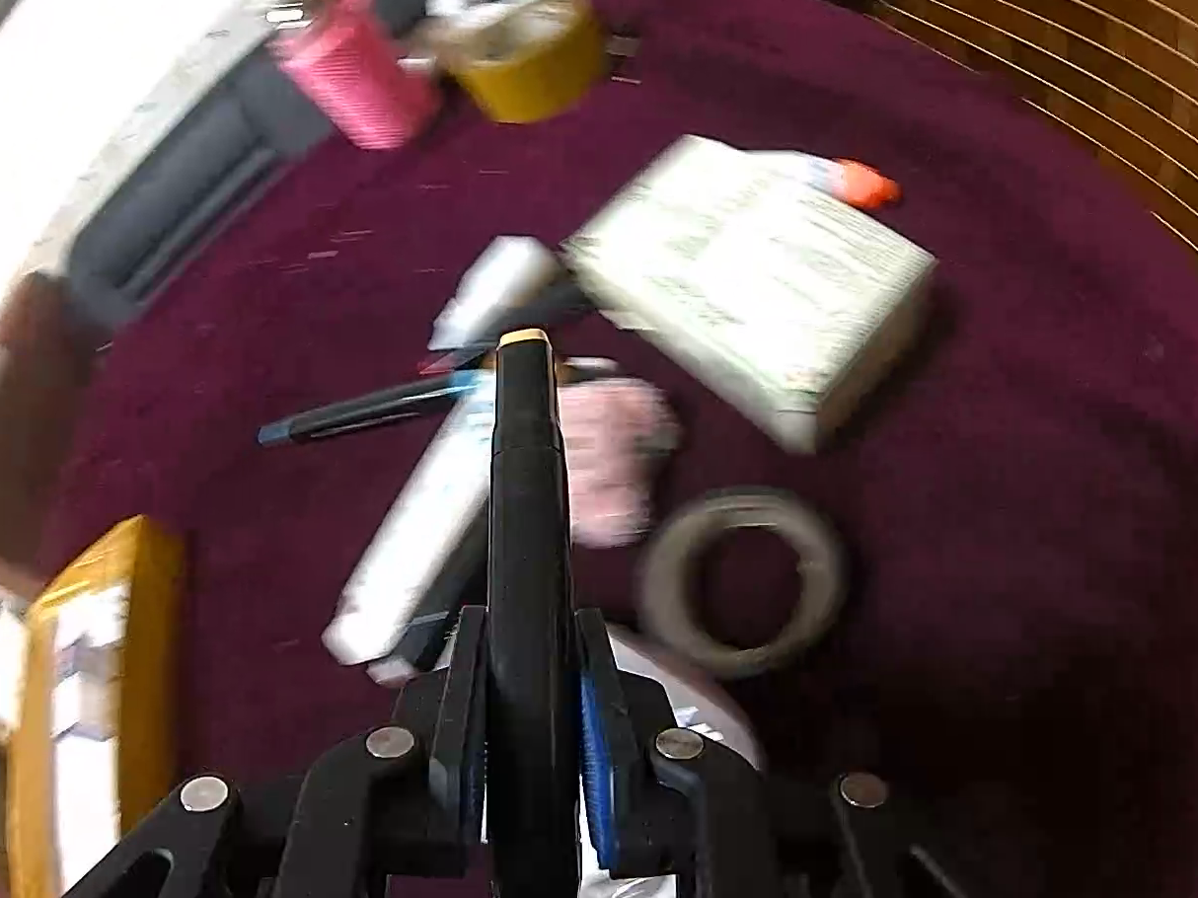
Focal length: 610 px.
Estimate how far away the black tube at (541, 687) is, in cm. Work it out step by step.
Real size ≈ 1.5 cm
Edge pixels: (488, 687), (577, 687)
Size in pixels = 577 - 488 = 89 px
Distance = focal length · real size / size in pixels = 610 · 1.5 / 89 = 10.3 cm
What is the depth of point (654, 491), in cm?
20.5
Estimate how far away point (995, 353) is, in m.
0.155
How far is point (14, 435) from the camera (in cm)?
117.0
